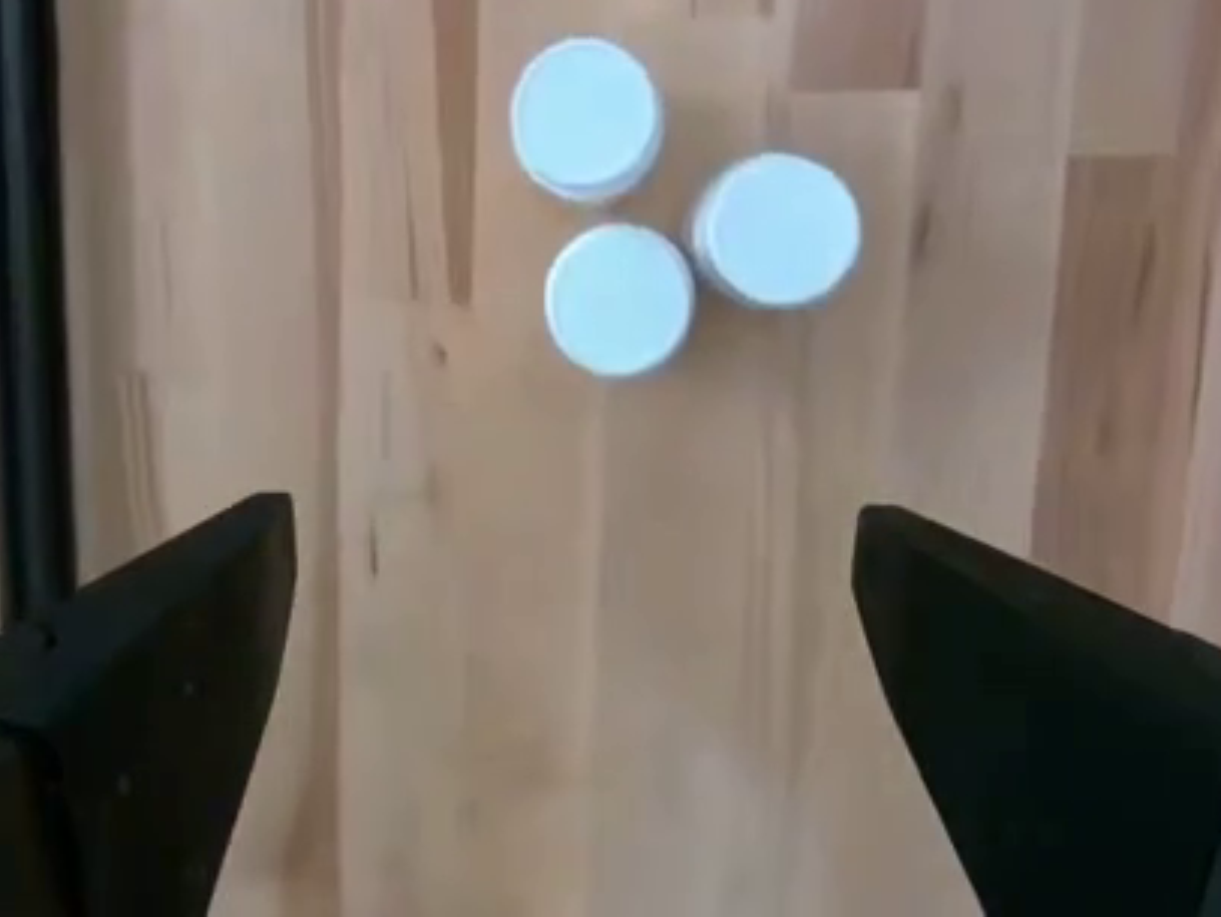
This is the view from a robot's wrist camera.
Operator: The white cap near 621,290 — how wide is it in reality?
Robot: 3.6 cm
Operator: The white bottle near 774,223 — how wide is it in reality?
Robot: 3.9 cm
Operator: Estimate the distance from the camera to the white bottle near 774,223.
Robot: 23.6 cm
